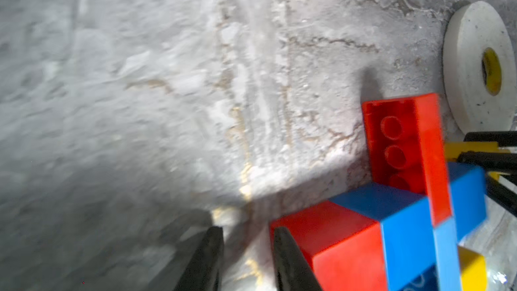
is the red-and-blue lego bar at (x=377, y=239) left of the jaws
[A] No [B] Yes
A

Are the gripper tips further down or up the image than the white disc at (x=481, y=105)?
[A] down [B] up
A

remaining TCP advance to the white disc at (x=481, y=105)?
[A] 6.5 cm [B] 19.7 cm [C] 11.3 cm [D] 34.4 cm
C

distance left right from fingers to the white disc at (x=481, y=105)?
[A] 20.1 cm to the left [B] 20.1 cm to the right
B

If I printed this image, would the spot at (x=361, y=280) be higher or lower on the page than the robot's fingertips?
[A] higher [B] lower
B

